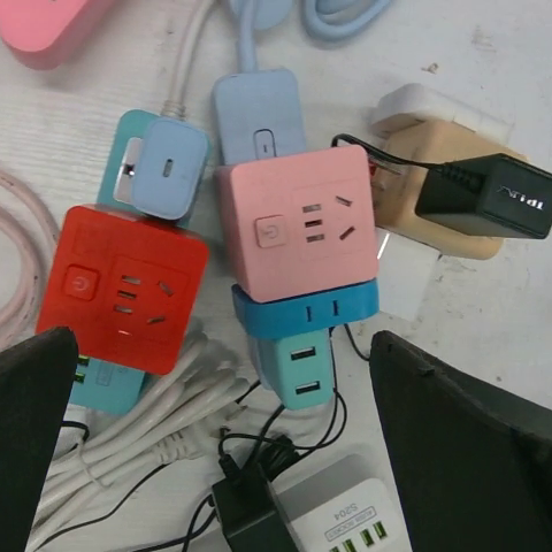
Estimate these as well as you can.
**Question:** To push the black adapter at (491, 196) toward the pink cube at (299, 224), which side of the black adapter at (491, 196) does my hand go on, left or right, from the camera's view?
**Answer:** Right.

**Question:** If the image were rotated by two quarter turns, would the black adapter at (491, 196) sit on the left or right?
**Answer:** Left.

